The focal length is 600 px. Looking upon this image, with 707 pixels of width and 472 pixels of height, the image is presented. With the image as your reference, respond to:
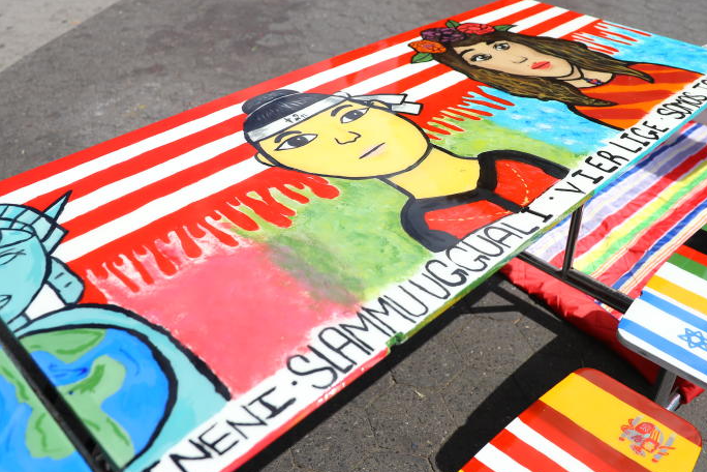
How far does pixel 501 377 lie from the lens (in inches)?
84.7

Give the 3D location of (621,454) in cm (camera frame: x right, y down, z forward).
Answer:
(58, 47, 130)

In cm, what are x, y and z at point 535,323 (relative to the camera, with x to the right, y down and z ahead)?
(72, 34, 236)

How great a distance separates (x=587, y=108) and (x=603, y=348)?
3.09 feet

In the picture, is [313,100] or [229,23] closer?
[313,100]

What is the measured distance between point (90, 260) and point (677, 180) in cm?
285

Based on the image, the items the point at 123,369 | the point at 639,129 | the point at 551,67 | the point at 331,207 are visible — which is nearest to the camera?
the point at 123,369

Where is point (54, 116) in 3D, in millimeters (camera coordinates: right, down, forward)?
(-1806, -722, 3638)

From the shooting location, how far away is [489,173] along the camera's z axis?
1.51m

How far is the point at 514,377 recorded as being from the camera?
7.06ft

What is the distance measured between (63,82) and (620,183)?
3526mm

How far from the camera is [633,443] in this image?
133 centimetres

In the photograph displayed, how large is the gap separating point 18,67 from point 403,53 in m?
3.26

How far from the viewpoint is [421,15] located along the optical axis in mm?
5007

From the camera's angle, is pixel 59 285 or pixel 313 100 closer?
pixel 59 285

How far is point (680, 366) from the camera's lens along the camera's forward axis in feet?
4.51

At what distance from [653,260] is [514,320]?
2.36 ft

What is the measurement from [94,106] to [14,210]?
8.43 feet

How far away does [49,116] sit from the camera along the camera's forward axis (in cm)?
364

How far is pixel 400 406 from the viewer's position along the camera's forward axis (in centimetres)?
207

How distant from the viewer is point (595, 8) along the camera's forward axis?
515 centimetres

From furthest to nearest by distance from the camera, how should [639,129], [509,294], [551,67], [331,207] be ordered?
[509,294], [551,67], [639,129], [331,207]

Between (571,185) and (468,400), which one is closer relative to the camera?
(571,185)
